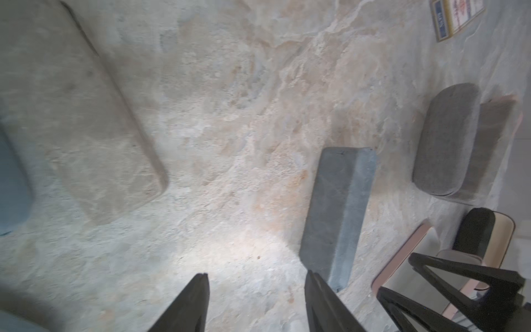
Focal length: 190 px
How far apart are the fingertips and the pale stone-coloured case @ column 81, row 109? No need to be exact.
My estimate: 18 centimetres.

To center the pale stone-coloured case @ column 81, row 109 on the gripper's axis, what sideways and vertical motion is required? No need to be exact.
You'd move 14 centimetres left and 6 centimetres up.

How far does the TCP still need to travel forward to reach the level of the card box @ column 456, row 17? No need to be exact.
Around 27 centimetres forward.

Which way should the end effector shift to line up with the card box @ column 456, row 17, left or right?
Easy: right.

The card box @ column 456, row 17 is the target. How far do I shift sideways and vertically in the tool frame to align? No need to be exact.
Shift 29 centimetres right and 15 centimetres up.

